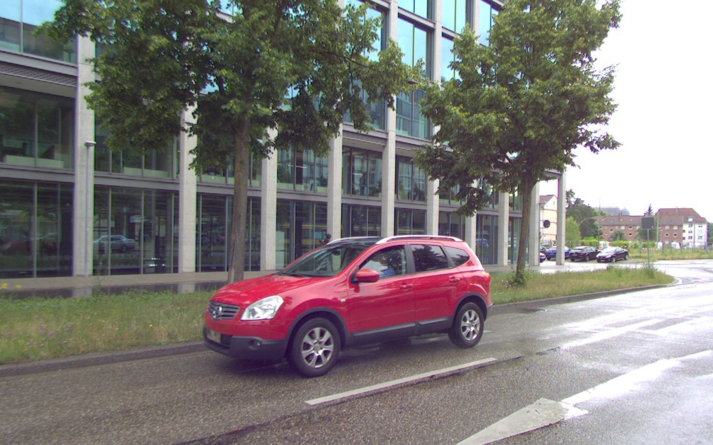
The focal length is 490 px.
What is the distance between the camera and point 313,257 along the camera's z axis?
7.36 metres

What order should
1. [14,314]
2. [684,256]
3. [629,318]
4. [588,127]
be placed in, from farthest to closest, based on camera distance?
[684,256] → [588,127] → [629,318] → [14,314]

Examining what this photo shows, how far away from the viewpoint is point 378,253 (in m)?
6.39

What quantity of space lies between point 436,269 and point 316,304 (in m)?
2.67

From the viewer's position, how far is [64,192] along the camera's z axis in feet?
66.1

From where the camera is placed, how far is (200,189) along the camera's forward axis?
2202 cm

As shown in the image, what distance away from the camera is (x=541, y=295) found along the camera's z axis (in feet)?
43.8

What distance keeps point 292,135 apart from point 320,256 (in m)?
4.83

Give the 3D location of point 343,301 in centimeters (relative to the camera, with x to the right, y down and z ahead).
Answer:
(-16, 90, 576)

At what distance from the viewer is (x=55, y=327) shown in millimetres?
7373

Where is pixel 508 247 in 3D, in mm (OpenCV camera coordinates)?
(10667, 1692, 34242)

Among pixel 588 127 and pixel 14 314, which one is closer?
pixel 14 314

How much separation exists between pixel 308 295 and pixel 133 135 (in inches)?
255

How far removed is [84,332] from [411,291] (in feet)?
15.7

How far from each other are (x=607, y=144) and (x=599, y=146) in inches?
11.8

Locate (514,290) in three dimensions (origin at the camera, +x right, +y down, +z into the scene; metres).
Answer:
(4.72, 1.95, 14.53)

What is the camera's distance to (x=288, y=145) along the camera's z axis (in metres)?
11.7

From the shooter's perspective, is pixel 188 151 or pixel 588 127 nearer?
pixel 188 151

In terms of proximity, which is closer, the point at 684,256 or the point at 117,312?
the point at 117,312

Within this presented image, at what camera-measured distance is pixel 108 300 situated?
11.4m

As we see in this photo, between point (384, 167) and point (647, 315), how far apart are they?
58.9 feet

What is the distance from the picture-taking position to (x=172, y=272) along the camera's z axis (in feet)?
63.0

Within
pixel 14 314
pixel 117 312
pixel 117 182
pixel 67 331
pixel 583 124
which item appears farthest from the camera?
pixel 117 182
